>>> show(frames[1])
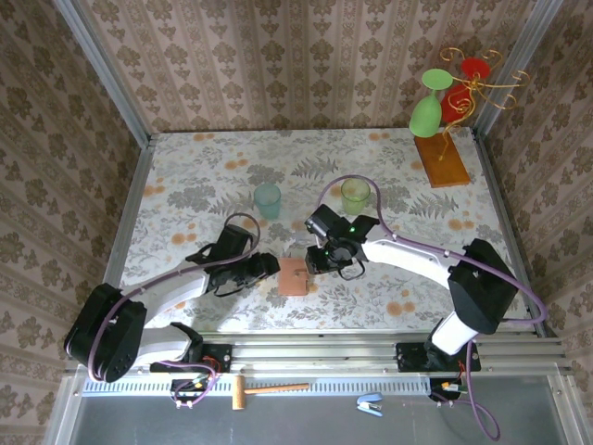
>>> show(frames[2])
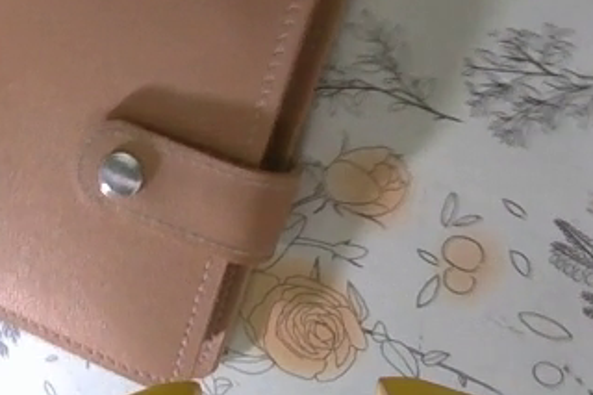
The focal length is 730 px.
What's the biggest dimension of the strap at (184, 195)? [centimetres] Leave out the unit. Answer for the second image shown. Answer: 4.5
